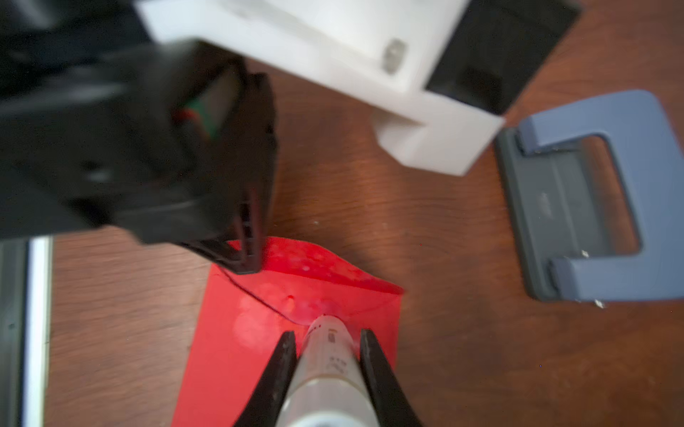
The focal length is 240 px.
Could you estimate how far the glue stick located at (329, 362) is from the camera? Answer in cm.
Estimated at 6.5 cm.
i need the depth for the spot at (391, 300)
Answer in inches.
Roughly 5.5 in from the viewpoint.
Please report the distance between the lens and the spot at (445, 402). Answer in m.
Estimated at 0.131 m.
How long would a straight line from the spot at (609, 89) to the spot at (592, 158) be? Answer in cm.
My estimate is 6.4 cm.
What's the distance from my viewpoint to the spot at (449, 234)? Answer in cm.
Looks like 15.4 cm.
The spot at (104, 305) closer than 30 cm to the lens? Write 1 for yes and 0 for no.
1
